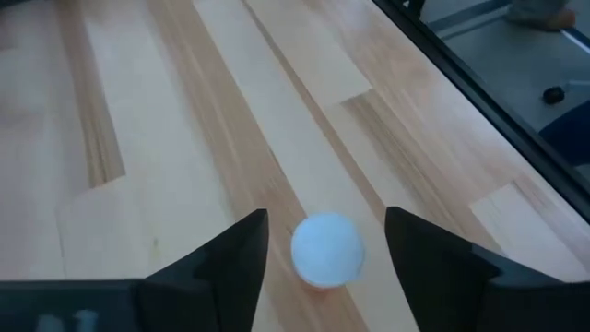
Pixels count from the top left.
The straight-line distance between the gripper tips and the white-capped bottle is one centimetre.
